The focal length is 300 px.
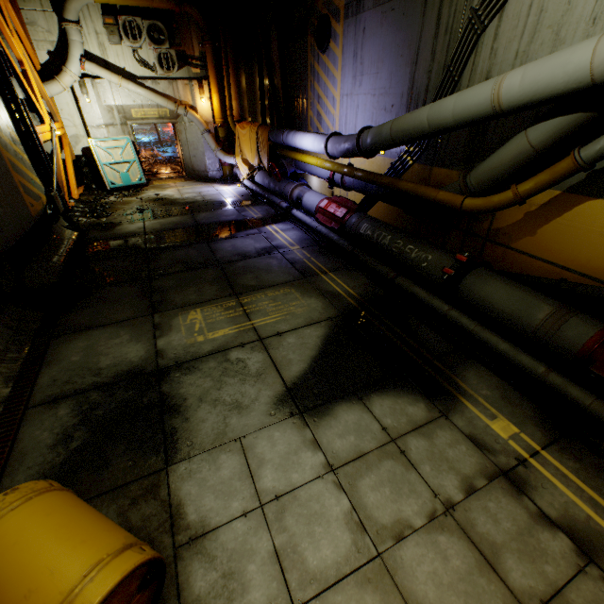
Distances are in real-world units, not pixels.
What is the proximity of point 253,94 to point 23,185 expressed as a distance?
11.4 m

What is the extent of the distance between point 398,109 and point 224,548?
8246 millimetres

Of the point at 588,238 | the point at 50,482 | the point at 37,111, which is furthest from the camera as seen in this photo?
the point at 37,111

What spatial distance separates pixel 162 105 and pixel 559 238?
49.0 feet

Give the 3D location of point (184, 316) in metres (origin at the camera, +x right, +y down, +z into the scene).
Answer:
(-2.05, 0.26, 5.27)

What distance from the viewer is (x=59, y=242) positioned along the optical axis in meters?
7.94

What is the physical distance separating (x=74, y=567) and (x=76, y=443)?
6.14ft

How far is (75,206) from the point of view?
1066cm

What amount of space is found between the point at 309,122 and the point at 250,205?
138 inches

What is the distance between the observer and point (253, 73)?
14.0 metres

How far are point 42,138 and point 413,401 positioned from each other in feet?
41.2

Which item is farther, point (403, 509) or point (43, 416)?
point (43, 416)

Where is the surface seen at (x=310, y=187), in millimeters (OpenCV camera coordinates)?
(310, -3960, 10430)

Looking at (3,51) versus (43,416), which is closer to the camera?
(43,416)

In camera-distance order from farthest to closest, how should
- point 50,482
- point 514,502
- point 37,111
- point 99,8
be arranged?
point 99,8
point 37,111
point 514,502
point 50,482

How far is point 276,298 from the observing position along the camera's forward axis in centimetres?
573

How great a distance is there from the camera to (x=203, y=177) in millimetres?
15297

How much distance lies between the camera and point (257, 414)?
3574mm

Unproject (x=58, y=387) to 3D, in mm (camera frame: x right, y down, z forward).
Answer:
(-3200, 1120, 3961)

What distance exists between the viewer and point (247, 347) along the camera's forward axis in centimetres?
457

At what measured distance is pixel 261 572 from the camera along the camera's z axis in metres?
2.36

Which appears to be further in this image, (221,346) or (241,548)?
(221,346)

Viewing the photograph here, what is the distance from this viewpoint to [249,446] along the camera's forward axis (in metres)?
3.24
